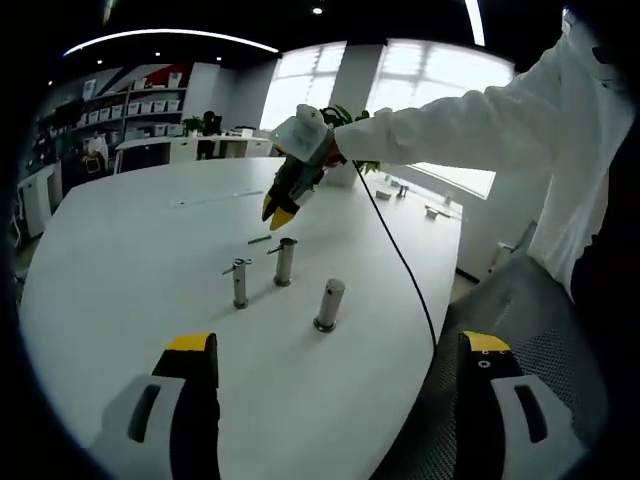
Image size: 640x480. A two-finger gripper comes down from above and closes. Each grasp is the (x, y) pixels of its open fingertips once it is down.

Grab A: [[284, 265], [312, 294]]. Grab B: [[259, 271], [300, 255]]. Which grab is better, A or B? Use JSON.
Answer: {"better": "B", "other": "finger_hits_object"}

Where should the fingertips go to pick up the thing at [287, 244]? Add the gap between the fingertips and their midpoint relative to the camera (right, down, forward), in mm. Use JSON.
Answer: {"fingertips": [[269, 259], [298, 265]], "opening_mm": 40, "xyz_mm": [-66, 24, 273]}

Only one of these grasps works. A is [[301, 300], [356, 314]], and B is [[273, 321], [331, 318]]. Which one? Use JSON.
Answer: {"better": "A", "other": "slips"}

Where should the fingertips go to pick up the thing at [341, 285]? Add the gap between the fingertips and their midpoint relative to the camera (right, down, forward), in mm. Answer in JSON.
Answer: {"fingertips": [[302, 306], [354, 304]], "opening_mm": 60, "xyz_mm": [-4, 67, 225]}

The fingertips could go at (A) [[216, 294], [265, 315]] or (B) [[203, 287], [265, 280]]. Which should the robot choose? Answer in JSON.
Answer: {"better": "B", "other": "slips"}

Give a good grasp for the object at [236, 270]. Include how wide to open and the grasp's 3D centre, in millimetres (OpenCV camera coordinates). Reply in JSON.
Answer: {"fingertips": [[221, 273], [263, 292]], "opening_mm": 60, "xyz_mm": [-105, 44, 222]}

